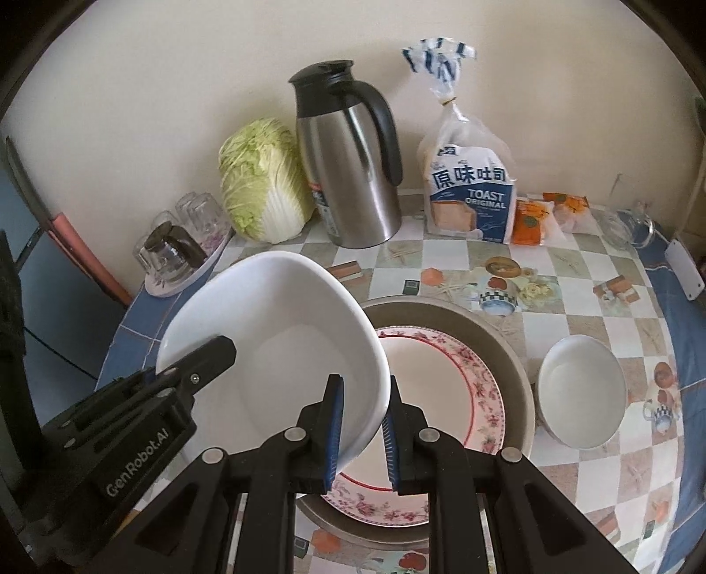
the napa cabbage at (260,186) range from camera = 0.340 metres
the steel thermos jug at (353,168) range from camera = 0.313 metres
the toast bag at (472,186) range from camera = 0.293 metres
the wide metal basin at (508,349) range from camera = 0.220 metres
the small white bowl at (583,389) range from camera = 0.201 metres
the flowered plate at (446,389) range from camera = 0.234 metres
